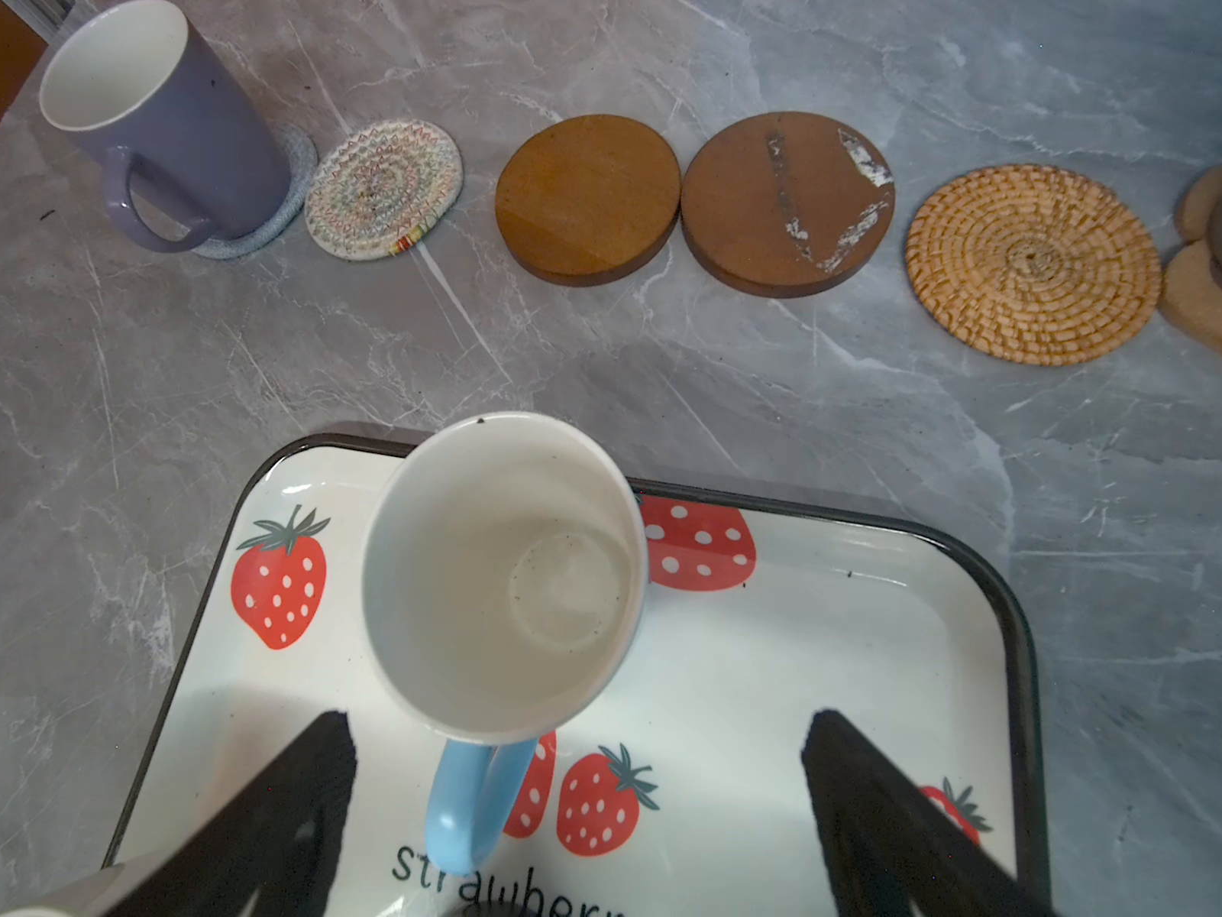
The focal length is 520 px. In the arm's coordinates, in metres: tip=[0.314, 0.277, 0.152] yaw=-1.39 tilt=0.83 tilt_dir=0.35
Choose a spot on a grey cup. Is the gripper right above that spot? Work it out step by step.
Grey cup: at (117, 65)
Spot straight below the gripper: (638, 684)
Error right in the picture ≈ -0.279 m
Error up in the picture ≈ 0.310 m
Picture right, in the arm's axes = (cos(yaw), sin(yaw)) = (cos(-1.39), sin(-1.39)) = (0.180, -0.984)
Picture up, in the arm's axes = (-sin(yaw), cos(yaw)) = (0.984, 0.180)
Move = error right × picture right + error up × picture up = -0.279 × (0.180, -0.984) + 0.310 × (0.984, 0.180) = (0.255, 0.330) m
New position = tip + move = (0.314, 0.277) + (0.255, 0.330) = (0.569, 0.607) m
Distance to move = √(0.255² + 0.330²) = 0.417 m
Lined up (within 0.02 m)? 0.417 ≥ 0.02, so no
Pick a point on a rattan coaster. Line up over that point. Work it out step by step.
Rattan coaster: at (1033, 259)
Spot straight below the gripper: (638, 684)
Error right in the picture ≈ 0.200 m
Error up in the picture ≈ 0.179 m
Picture right, in the arm's axes = (cos(yaw), sin(yaw)) = (cos(-1.39), sin(-1.39)) = (0.180, -0.984)
Picture up, in the arm's axes = (-sin(yaw), cos(yaw)) = (0.984, 0.180)
Move = error right × picture right + error up × picture up = 0.200 × (0.180, -0.984) + 0.179 × (0.984, 0.180) = (0.212, -0.165) m
New position = tip + move = (0.314, 0.277) + (0.212, -0.165) = (0.526, 0.112) m
Distance to move = √(0.212² + (-0.165)²) = 0.269 m
Already lined up (within 0.02 m)? 0.269 ≥ 0.02, so no
